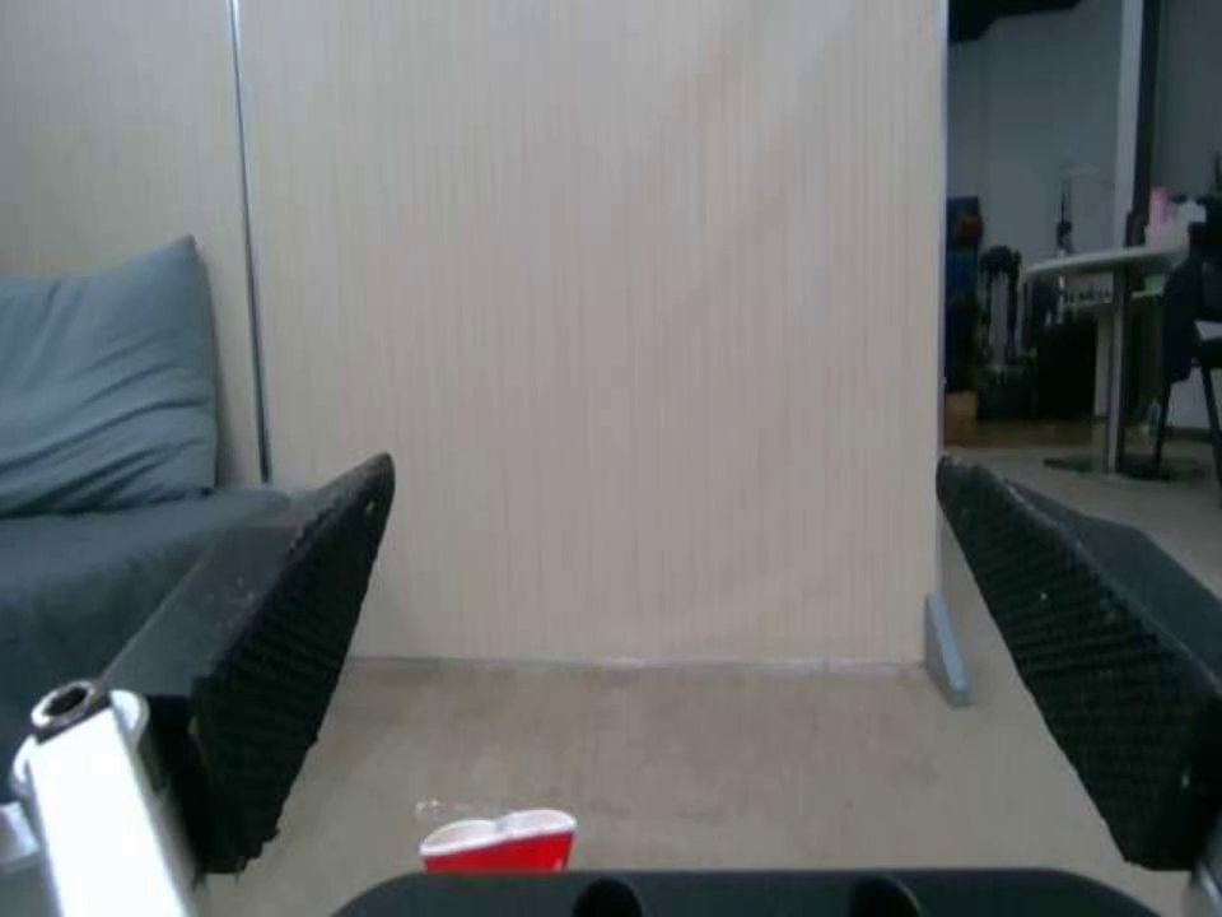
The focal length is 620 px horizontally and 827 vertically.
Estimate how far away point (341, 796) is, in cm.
87.8
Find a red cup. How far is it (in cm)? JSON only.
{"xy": [523, 842], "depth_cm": 58.2}
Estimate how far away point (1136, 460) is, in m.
2.894
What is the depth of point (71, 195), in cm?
122.8
